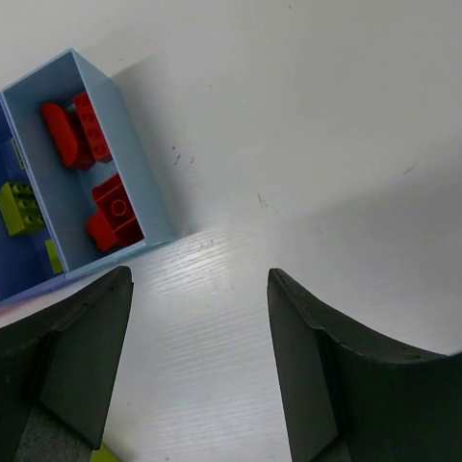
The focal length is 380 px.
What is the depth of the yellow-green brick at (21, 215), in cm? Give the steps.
True span ≈ 5.1 cm
Endpoints: (10, 182), (28, 234)
Apparent span = sqrt((28 - 10)^2 + (234 - 182)^2) = 55 px
Distance = focal length * true span / apparent span = 380 * 5.1 / 55 = 35.2 cm
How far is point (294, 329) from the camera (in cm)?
10.0
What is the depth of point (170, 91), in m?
0.35
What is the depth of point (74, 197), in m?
0.34
